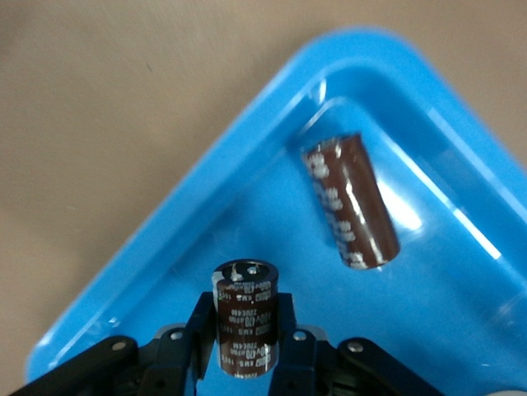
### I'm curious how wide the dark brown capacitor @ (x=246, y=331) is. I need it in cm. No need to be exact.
3

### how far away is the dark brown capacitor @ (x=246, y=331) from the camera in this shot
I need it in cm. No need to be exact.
14

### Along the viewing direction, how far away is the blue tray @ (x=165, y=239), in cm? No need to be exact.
15

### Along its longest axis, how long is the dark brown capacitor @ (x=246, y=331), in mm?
52

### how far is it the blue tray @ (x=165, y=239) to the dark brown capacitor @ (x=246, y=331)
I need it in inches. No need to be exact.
2

